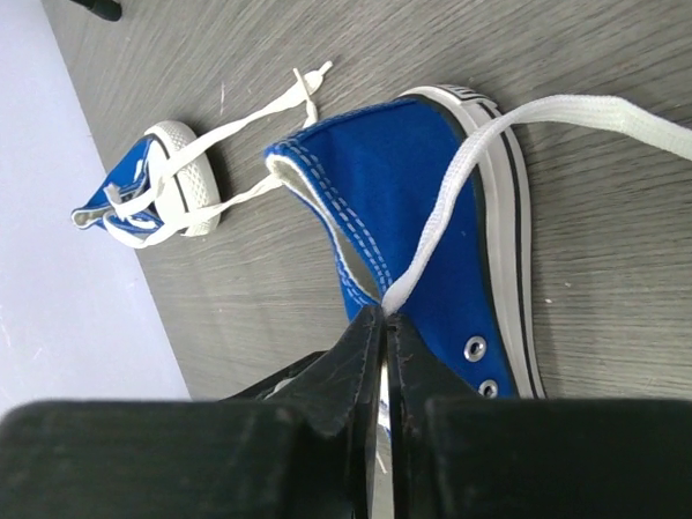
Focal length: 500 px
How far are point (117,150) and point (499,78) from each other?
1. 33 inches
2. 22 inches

2

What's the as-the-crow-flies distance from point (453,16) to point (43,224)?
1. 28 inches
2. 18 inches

1

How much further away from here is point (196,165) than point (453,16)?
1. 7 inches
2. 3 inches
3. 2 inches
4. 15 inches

1

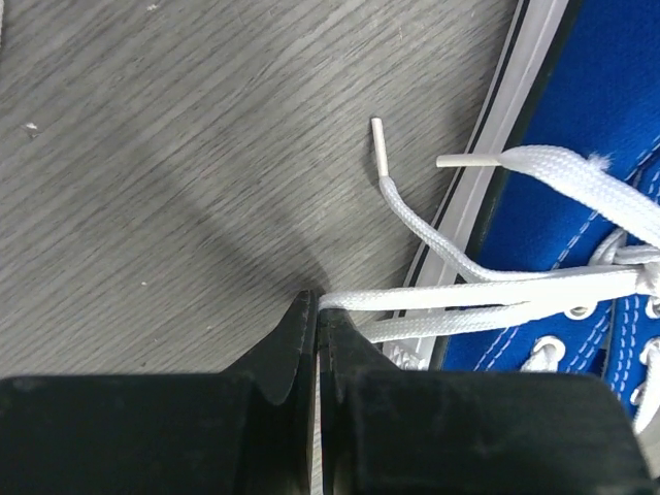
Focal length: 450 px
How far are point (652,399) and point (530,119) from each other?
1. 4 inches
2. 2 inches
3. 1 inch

1

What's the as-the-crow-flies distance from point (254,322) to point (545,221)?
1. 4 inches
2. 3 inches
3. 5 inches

1

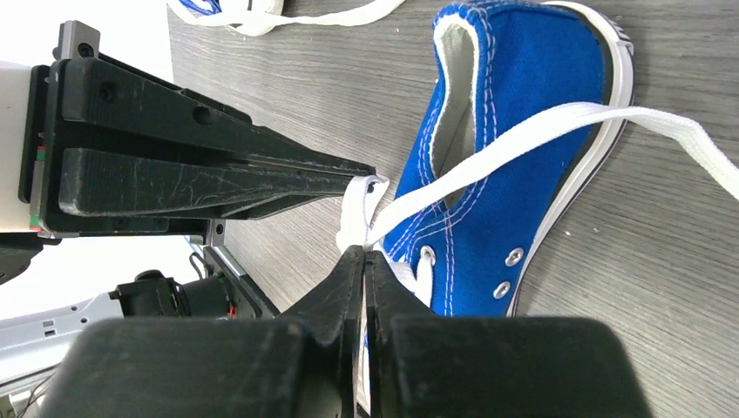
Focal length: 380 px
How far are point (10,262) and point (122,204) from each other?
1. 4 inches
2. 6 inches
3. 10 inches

2

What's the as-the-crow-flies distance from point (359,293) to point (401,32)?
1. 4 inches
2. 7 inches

2

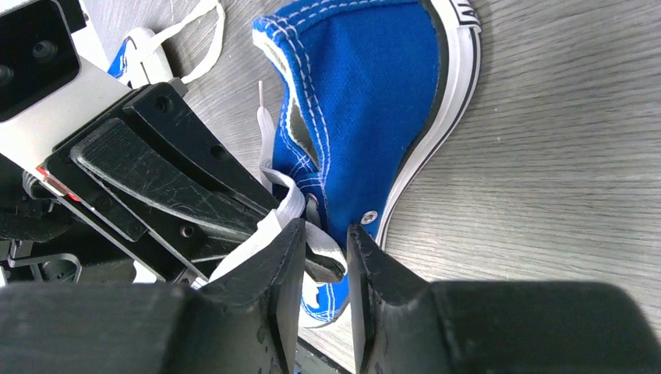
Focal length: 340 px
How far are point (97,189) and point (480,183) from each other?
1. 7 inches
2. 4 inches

1

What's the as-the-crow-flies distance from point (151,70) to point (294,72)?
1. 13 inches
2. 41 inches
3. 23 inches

1

